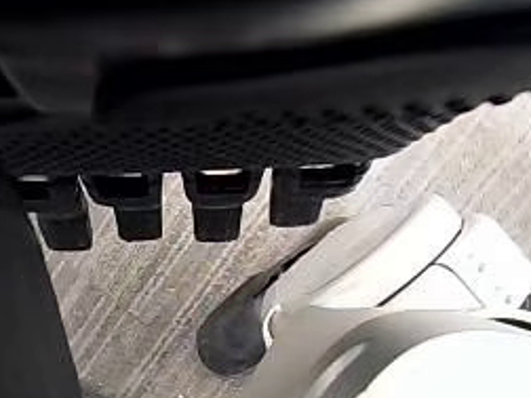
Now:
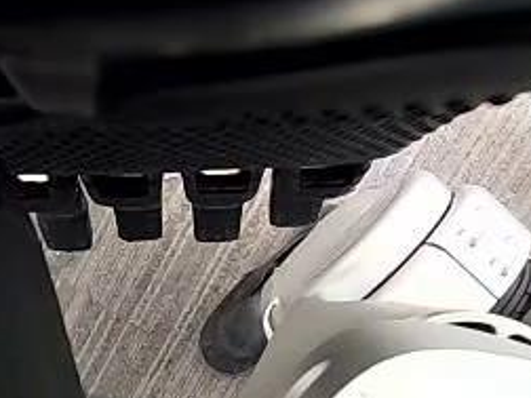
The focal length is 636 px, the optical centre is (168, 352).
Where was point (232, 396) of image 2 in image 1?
[224, 397]
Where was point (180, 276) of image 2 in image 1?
[184, 272]
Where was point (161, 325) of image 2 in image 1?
[159, 317]
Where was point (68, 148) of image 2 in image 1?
on the gripper
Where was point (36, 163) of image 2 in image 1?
on the gripper
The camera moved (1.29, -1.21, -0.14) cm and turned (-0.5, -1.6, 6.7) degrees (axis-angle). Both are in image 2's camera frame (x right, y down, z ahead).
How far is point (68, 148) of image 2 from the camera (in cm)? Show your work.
In image 1: it moves with the camera, so can't triangulate
Estimated depth ≈ 7.2 cm
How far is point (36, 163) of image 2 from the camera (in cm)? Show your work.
In image 1: it moves with the camera, so can't triangulate
Estimated depth ≈ 7.9 cm
